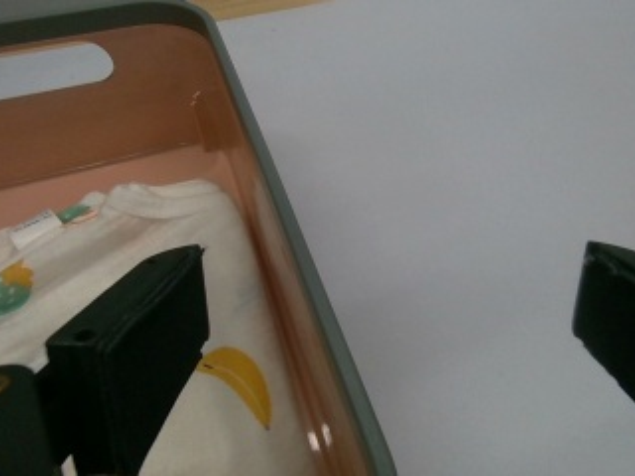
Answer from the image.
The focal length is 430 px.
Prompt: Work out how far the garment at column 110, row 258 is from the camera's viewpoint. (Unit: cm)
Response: approx. 20.4 cm

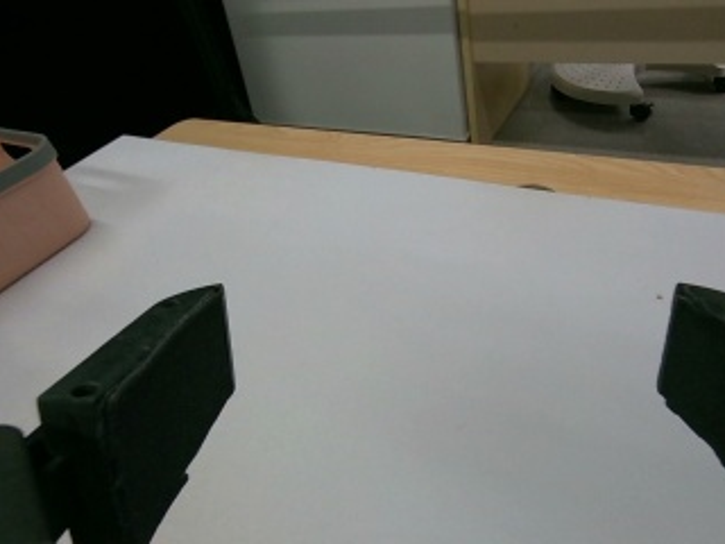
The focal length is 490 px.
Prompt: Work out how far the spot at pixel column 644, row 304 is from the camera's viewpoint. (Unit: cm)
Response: approx. 28.3 cm

